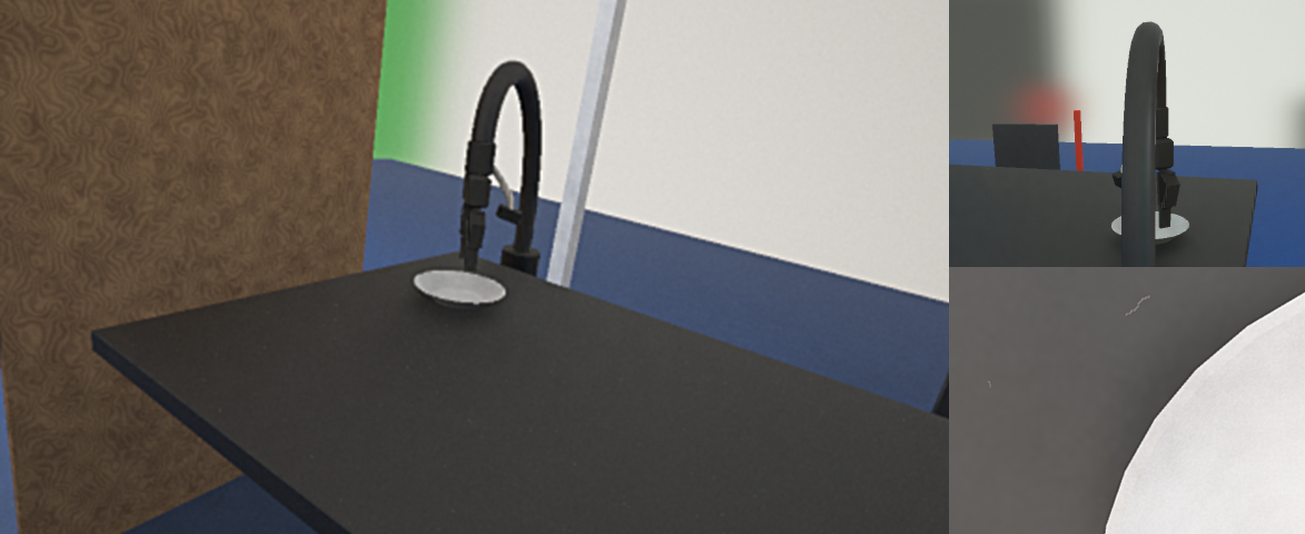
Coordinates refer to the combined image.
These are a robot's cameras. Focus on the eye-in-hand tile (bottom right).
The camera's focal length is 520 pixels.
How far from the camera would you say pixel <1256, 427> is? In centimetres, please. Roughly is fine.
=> ~13 cm
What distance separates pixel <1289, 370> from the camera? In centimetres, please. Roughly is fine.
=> ~12 cm
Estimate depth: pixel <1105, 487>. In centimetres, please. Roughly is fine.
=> ~15 cm
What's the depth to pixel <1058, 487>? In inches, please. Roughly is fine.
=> ~6 in
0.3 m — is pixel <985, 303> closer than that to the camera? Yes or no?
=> yes
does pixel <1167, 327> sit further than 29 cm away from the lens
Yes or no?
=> no
